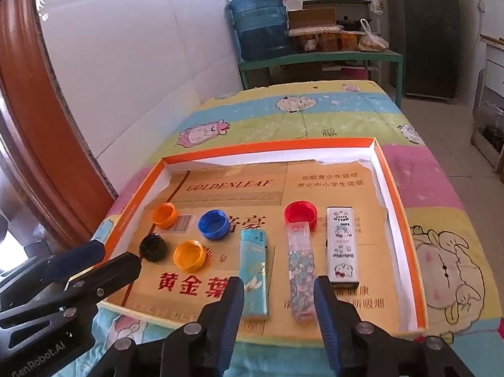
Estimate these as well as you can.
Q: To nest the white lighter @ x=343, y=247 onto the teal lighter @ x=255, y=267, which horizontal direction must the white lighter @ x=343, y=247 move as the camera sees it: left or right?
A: Left.
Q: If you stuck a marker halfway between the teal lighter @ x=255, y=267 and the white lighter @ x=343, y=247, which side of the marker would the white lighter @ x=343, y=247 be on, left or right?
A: Right.
